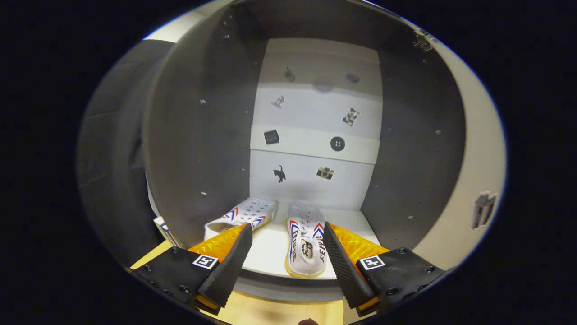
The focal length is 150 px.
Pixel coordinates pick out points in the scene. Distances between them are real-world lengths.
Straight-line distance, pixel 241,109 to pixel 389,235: 434 mm.
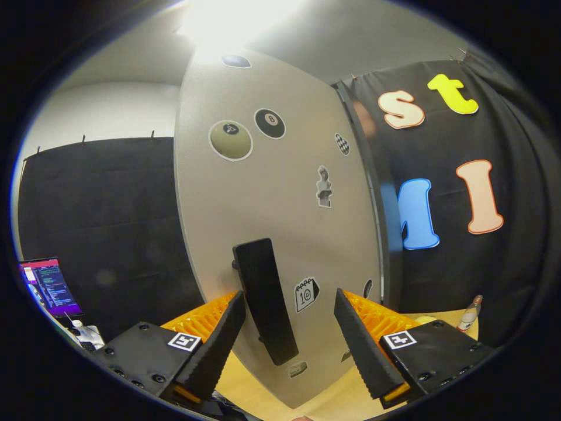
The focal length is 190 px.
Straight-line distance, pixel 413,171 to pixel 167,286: 1303 mm.
